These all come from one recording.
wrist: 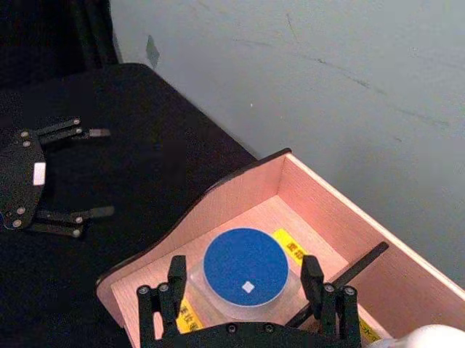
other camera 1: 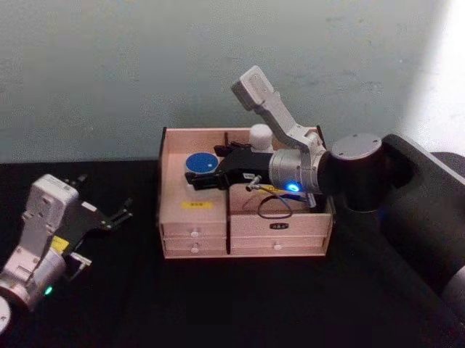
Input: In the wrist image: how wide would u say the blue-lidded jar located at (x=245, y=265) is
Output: 1.9 in.
